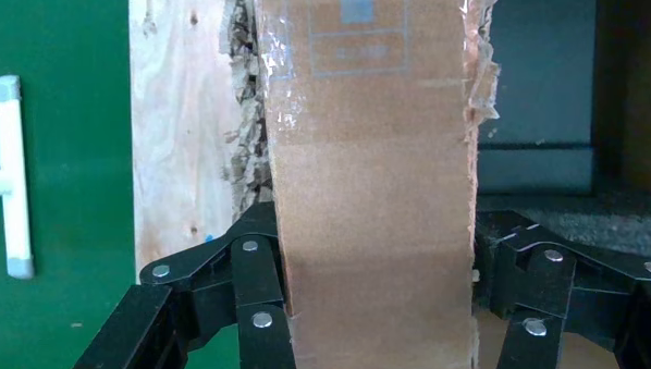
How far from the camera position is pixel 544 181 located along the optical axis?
1.333ft

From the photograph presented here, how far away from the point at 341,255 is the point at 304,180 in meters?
0.02

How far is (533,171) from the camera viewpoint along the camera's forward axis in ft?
1.33

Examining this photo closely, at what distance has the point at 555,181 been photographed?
0.41 m

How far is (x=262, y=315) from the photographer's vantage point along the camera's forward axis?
0.10 m

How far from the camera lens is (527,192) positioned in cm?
41.1

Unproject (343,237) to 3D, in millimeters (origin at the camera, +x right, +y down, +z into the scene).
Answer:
(5, 13, 120)

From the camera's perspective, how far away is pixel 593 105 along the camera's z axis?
40.7cm

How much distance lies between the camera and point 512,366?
8.4 centimetres

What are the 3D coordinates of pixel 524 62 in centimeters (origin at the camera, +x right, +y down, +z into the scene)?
(17.2, -10.6, 40.5)

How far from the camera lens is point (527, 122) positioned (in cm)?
41.4

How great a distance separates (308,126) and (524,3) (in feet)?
1.18

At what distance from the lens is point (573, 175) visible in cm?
40.1

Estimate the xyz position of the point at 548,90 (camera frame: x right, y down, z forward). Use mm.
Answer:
(193, -81, 407)
